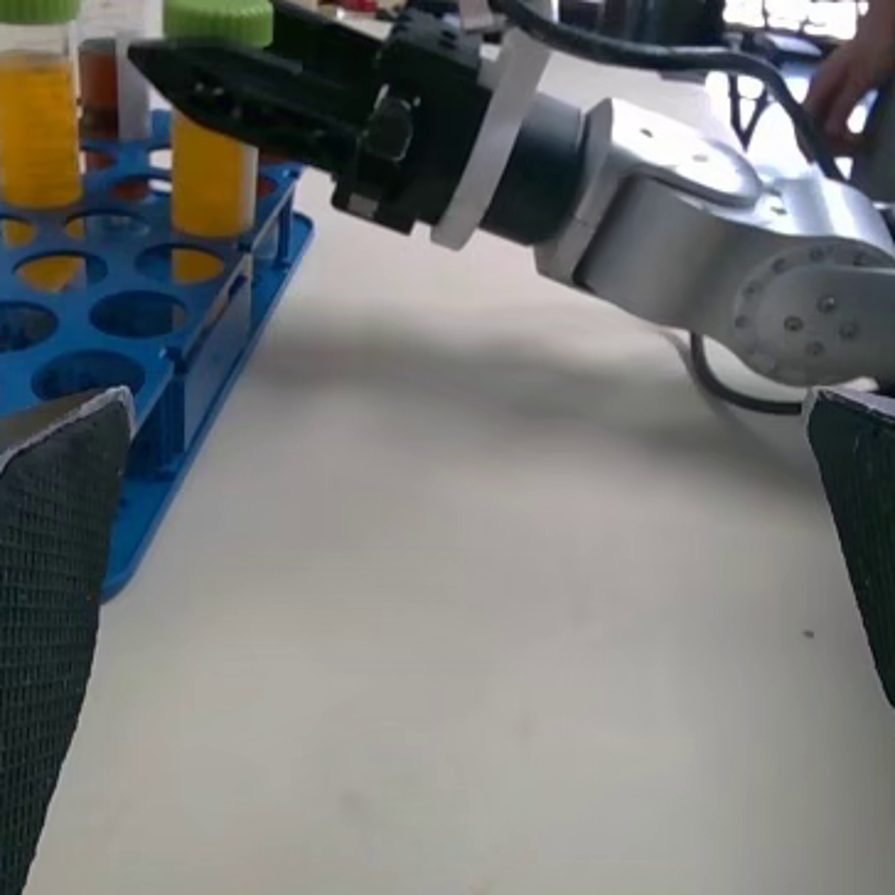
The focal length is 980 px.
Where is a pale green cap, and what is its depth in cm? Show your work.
Position in the image: (202, 13)
Endpoints: (163, 10), (270, 20)
Apparent span = √((270 − 163)² + (20 − 10)²) = 107 px
True span ≈ 3.2 cm
Depth = focal length × true span ÷ apparent span = 980 × 3.2 ÷ 107 = 29.3 cm
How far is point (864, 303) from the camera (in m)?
0.29
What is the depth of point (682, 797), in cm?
20.9
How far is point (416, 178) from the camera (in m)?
0.29
